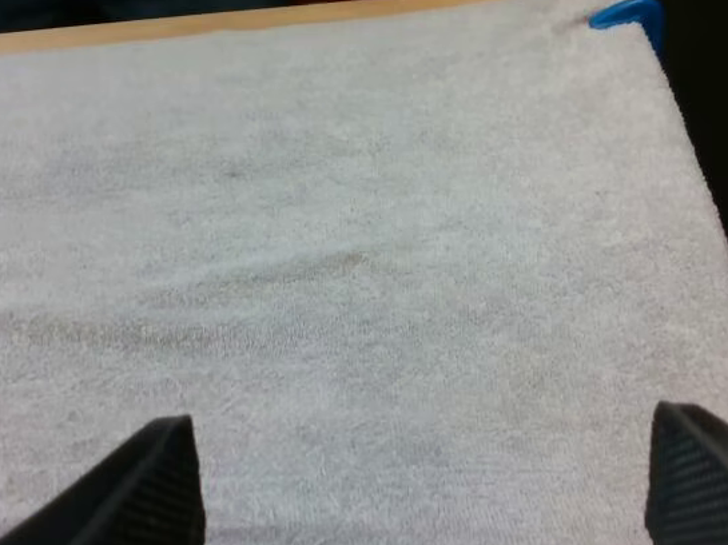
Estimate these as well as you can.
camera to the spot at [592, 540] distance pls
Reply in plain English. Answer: 34 cm.
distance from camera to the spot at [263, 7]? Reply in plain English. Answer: Somewhere near 75 cm.
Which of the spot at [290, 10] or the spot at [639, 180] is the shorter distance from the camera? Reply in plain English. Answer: That would be the spot at [639, 180].
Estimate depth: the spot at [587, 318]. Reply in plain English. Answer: About 42 cm.
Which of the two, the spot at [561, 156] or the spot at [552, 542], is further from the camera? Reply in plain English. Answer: That would be the spot at [561, 156].
